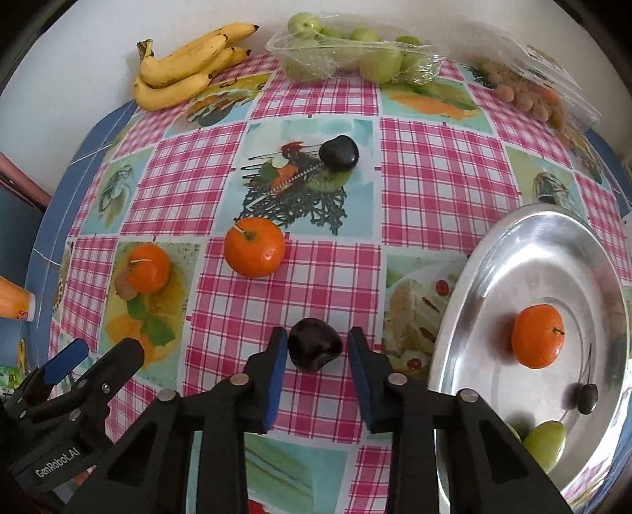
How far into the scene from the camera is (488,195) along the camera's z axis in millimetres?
148

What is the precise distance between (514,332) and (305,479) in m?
0.160

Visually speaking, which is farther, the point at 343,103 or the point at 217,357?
the point at 343,103

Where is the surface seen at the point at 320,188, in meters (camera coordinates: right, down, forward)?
(0.004, -0.061, 0.168)

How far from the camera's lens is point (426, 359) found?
0.127 metres

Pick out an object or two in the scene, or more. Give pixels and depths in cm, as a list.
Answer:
- steel bowl (494, 245): 10.7 cm
- dark plum (314, 345): 11.9 cm

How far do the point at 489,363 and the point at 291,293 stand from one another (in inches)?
5.41

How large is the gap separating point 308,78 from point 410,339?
0.261 metres

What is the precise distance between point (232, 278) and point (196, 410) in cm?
10.4

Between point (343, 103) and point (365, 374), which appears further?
point (343, 103)

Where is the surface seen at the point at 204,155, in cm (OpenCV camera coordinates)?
(-10.6, -11.1, 19.7)

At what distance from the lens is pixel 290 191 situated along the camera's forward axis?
0.171m

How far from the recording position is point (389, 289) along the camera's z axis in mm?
141

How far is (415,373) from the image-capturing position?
125 mm

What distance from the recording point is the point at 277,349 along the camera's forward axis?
10.0 cm

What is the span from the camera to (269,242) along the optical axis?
0.133 meters

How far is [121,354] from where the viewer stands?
0.307 feet

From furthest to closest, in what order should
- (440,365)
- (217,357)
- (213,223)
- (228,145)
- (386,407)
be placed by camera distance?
(228,145) > (213,223) > (217,357) > (440,365) > (386,407)
